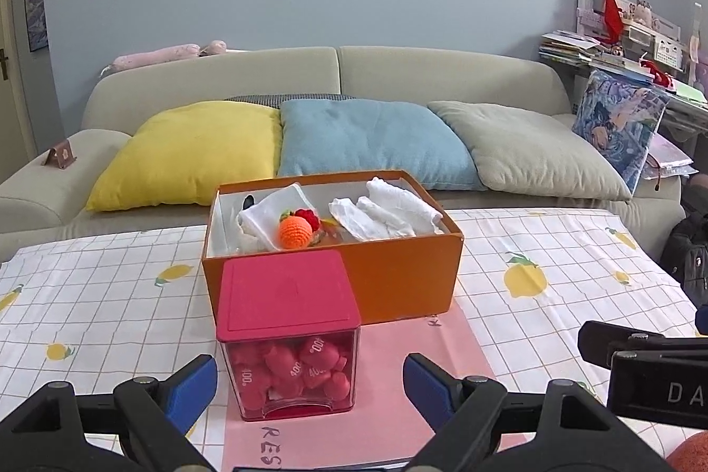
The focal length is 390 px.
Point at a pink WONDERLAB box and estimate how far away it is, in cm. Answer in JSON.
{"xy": [288, 320], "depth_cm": 32.1}
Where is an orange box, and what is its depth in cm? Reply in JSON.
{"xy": [397, 278], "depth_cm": 44.1}
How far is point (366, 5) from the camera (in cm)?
127.8
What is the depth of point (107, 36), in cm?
127.1
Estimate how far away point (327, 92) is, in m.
1.271
